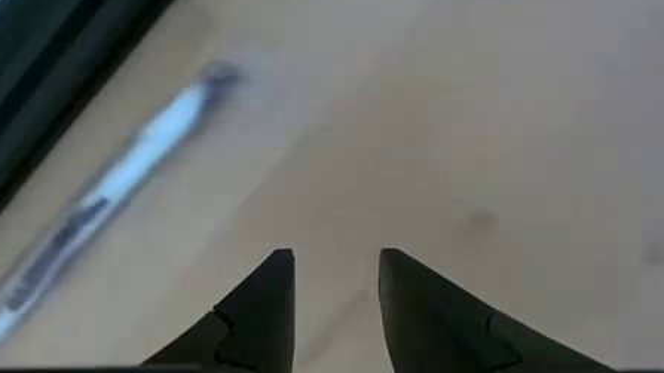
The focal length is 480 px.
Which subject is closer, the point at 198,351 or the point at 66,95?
the point at 198,351

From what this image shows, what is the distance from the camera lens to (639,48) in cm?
15.2

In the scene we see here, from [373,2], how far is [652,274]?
0.12 m

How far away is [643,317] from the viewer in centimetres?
15.9

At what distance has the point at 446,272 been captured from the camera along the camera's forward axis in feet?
0.54

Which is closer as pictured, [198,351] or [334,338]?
[198,351]

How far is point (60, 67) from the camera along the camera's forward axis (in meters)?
0.15

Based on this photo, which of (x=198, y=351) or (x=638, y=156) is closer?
(x=198, y=351)

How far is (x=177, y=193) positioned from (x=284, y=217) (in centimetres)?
4.0

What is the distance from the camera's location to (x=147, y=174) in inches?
6.61

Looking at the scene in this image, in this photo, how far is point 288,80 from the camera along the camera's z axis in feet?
0.53

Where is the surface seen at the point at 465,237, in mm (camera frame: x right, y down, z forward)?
(43, 16, 162)

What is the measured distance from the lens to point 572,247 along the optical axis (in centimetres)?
15.9

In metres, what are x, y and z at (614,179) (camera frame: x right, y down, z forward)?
(0.087, -0.002, 0.156)

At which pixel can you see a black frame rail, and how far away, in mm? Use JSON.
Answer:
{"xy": [64, 36], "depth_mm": 153}

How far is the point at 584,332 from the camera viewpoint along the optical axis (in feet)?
0.53

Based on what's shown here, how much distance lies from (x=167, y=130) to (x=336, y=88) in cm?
6.1

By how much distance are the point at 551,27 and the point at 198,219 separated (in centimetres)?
13.1
